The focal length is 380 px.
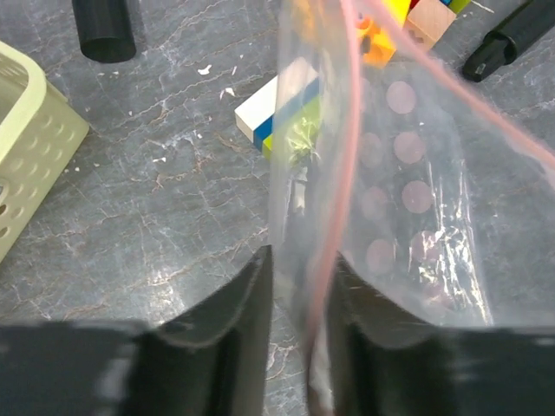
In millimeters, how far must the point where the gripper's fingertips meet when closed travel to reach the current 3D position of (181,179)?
159

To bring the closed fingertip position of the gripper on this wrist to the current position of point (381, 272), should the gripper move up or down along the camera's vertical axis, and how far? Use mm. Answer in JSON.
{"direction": "down", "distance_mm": 30}

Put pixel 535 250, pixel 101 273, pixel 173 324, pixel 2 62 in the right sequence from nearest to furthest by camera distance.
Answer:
pixel 173 324 < pixel 2 62 < pixel 101 273 < pixel 535 250

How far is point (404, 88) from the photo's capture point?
299mm

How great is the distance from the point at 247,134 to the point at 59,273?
0.164 metres

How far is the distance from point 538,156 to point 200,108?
0.927 ft

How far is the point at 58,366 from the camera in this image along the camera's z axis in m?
0.033

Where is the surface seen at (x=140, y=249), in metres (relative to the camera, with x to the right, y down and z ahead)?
(-0.098, 0.029, 0.275)

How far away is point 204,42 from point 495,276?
0.971 feet

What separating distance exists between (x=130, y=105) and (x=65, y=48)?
0.211 ft

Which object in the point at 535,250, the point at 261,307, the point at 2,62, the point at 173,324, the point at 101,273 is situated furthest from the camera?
the point at 535,250

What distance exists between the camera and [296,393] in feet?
0.885

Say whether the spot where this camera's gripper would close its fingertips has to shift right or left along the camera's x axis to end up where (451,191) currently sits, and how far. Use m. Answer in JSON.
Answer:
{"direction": "right", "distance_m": 0.132}

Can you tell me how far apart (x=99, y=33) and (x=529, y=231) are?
35.6 centimetres

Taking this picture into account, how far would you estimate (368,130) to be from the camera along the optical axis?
29.4 centimetres

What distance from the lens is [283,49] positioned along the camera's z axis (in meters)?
0.293

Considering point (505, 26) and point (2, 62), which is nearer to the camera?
point (2, 62)

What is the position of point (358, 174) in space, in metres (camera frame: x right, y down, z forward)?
(0.064, -0.026, 0.290)

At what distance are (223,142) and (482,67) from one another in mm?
211

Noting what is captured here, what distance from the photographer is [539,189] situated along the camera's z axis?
299mm

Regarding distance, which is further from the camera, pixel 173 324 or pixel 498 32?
pixel 498 32

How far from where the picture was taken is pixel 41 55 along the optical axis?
0.286 m

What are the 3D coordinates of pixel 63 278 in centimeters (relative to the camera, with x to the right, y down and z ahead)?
(-14.8, 4.9, 26.9)

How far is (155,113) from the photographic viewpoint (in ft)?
0.939

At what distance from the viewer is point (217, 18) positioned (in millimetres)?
297

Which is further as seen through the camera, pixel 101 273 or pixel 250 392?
pixel 101 273

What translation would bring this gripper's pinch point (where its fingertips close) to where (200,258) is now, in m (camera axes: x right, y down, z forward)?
(-0.064, 0.018, 0.127)
